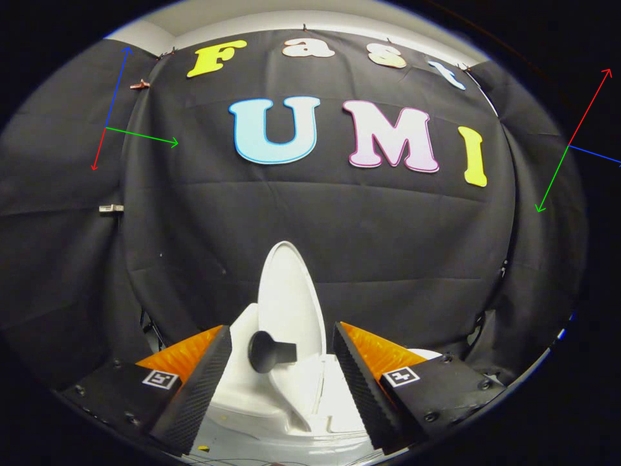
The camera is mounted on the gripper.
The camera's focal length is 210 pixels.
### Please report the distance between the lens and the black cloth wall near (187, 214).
Depth: 26.4 in.

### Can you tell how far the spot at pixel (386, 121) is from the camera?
The camera is 25.4 in from the spot at pixel (386, 121).

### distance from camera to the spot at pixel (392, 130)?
That's 25.6 in.

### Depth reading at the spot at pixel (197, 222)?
The spot at pixel (197, 222) sits about 26.6 in away.

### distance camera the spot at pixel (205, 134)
It's about 25.0 in away.

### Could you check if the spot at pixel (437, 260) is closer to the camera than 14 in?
no

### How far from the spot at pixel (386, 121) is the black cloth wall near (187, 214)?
approx 32.6 in

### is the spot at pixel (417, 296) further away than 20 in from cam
yes

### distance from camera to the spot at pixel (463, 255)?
About 28.3 in from the camera.

